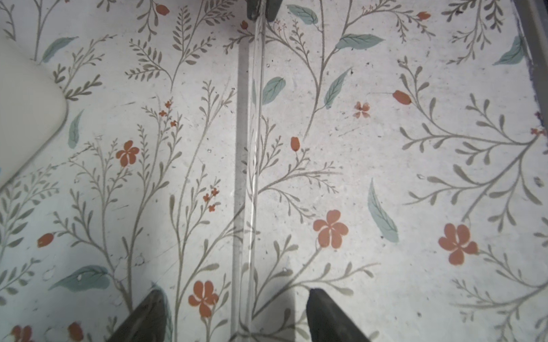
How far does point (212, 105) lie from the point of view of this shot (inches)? 5.4 inches or so.
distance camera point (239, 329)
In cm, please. That's 10.9 centimetres.
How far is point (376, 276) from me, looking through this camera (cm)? Its depth is about 12.2 centimetres.
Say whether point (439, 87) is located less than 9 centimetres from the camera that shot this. no
